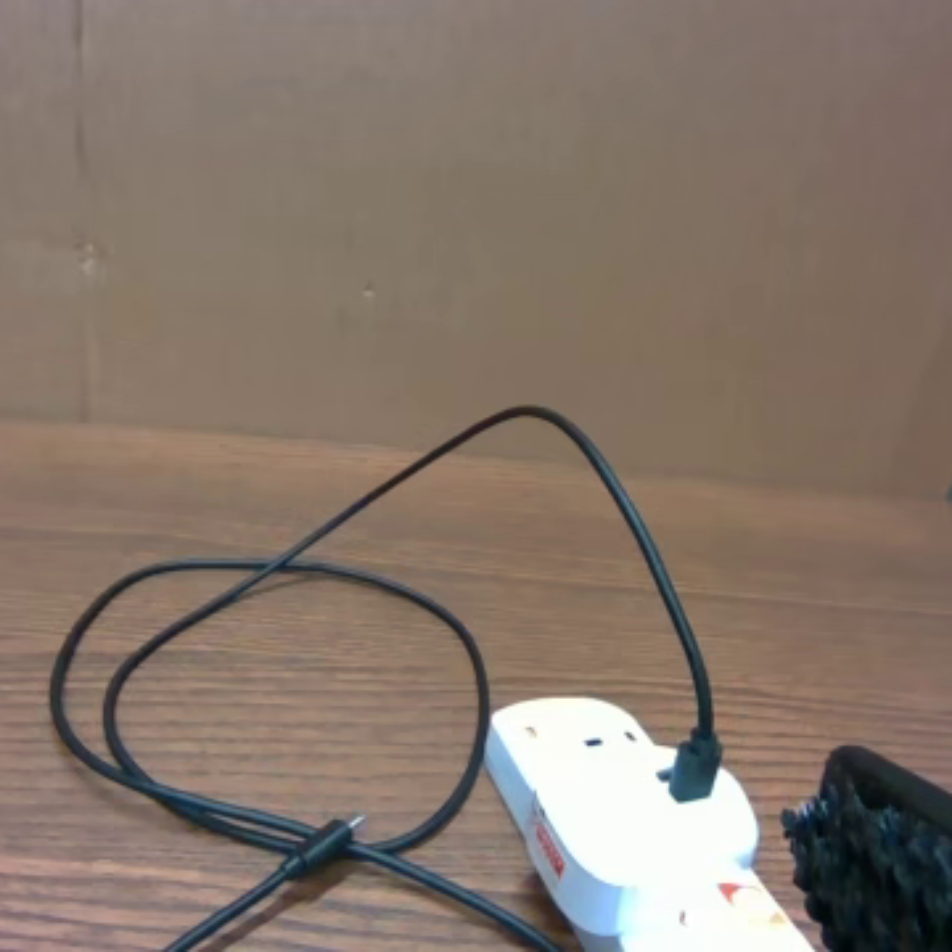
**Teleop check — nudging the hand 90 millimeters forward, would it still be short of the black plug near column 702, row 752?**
yes

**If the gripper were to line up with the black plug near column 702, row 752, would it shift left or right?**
Right, I think.

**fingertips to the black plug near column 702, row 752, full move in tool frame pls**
Move 92 millimeters to the right, 119 millimeters down and 135 millimeters forward.

